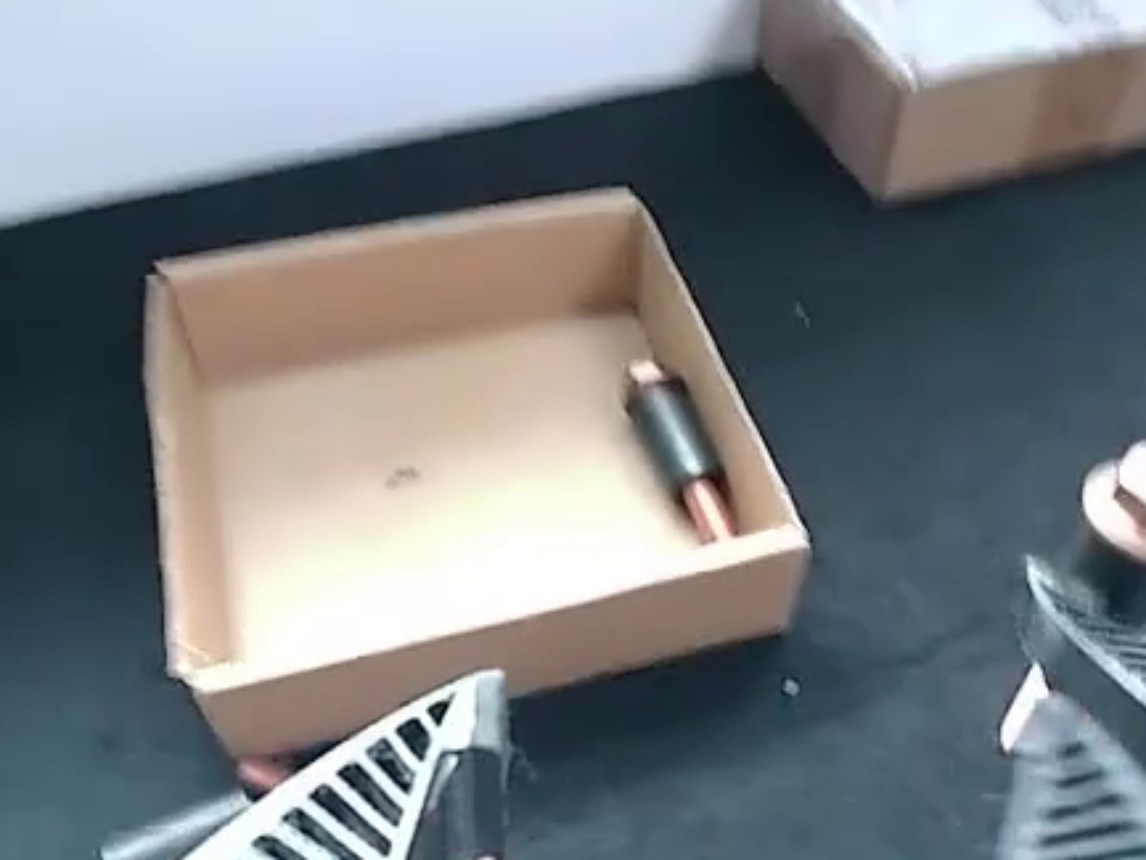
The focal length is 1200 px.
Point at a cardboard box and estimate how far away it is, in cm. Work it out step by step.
Position in the image: (414, 496)
Edges: (159, 516), (749, 418)
Size in pixels = √((749 - 159)² + (516 - 418)²) = 598 px
Physical size ≈ 16.2 cm
Distance from the camera = focal length × physical size / size in pixels = 1200 × 16.2 / 598 = 32.5 cm
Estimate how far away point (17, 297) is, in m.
0.405
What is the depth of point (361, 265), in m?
0.372
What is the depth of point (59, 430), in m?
0.365
